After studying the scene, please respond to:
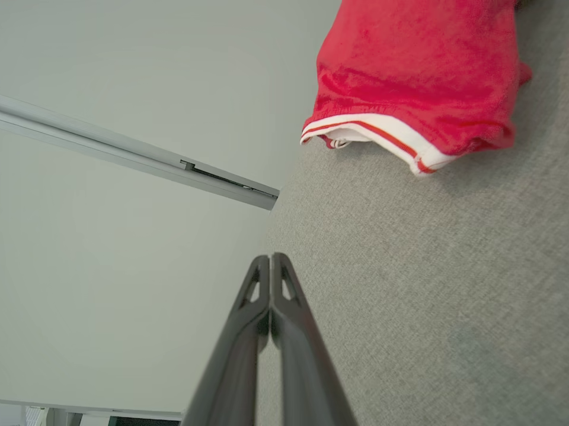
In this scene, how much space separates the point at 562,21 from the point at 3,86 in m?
0.775

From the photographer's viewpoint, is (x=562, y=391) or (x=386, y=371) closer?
(x=562, y=391)

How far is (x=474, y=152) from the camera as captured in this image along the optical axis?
0.175 metres

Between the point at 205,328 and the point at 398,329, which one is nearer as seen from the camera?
the point at 398,329

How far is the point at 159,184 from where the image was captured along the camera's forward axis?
64.8cm

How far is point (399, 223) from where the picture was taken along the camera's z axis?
20.9 centimetres

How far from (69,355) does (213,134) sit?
71.5 centimetres

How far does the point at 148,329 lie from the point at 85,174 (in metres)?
0.413

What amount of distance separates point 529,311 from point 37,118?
2.497ft

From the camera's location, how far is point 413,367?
6.23 inches

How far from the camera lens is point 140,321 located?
0.720 metres

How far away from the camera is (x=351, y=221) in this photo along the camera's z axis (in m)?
0.266

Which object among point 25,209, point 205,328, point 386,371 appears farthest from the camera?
point 205,328

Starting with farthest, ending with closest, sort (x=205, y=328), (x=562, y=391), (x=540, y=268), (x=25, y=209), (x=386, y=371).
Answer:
(x=205, y=328)
(x=25, y=209)
(x=386, y=371)
(x=540, y=268)
(x=562, y=391)

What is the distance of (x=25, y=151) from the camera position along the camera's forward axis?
1.866ft

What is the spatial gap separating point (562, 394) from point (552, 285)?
0.041 meters

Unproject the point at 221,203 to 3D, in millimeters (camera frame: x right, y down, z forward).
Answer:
(-162, -23, 747)

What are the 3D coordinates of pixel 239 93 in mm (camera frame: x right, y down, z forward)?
(-102, -269, 674)

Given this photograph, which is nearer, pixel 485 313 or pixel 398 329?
pixel 485 313

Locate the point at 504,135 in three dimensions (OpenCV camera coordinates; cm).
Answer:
(10.3, -3.6, 14.4)

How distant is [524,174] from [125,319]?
32.76 inches

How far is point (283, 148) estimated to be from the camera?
74.3cm

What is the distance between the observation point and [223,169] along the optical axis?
735 mm
